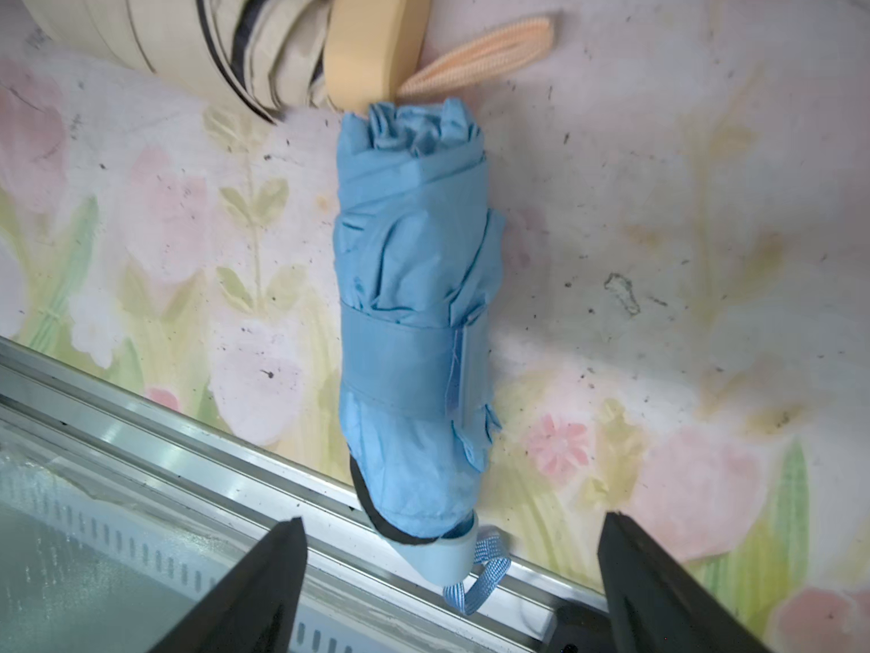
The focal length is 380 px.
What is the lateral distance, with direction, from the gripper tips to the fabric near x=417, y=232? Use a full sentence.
To be in line with the fabric near x=417, y=232, the fingertips should slide 0.4 inches to the left.
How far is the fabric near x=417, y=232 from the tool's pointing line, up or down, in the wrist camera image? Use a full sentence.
In the eye-in-hand camera, the up/down gap between the gripper's aim and the fabric near x=417, y=232 is 2.4 inches up.
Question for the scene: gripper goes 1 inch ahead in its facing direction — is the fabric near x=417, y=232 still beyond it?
Yes.
